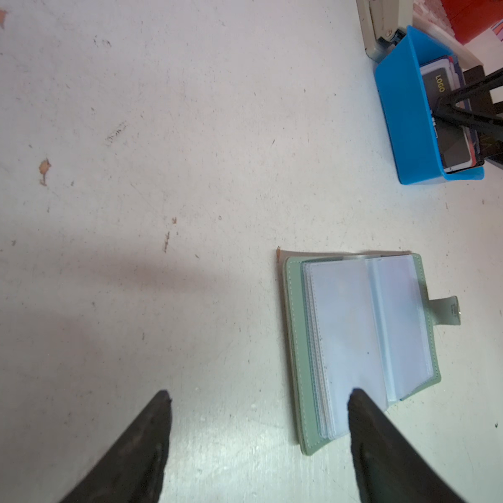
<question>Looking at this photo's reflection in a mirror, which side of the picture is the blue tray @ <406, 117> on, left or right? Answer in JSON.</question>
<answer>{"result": "left"}</answer>
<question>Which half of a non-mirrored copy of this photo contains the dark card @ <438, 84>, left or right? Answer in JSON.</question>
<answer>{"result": "right"}</answer>
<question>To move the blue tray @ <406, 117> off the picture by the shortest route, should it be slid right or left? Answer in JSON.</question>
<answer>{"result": "right"}</answer>
